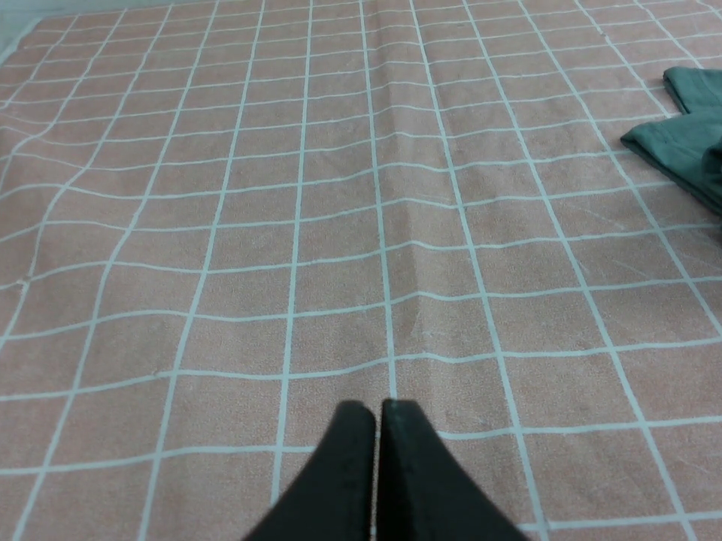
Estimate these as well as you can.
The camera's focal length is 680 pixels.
> What's the distance from my viewpoint to the spot at pixel (359, 186)? I need it in metres.
0.402
> Need the closer of the spot at pixel (298, 54) and the spot at pixel (389, 235) to the camera.
spot at pixel (389, 235)
> The spot at pixel (696, 83) is how far from the camera? I need it in metres.
0.455
> Please compare the spot at pixel (459, 234) and the spot at pixel (690, 318) and say which is nearer to the camera.
spot at pixel (690, 318)
> Say how far the spot at pixel (696, 83) is from the spot at pixel (690, 318). I need it in metres.
0.229
> I'd like to know the distance between the spot at pixel (359, 186) and the spot at pixel (389, 235). I need it in metres.
0.053
